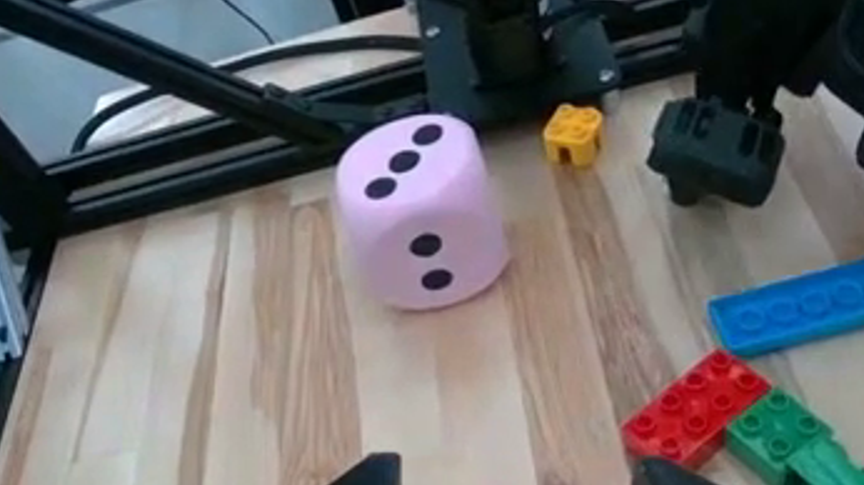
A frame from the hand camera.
The breadth of the pink die at (418, 206) is about 8 centimetres.
Measured point to point, the pink die at (418, 206) and the blue block at (817, 306) are 20 centimetres apart.
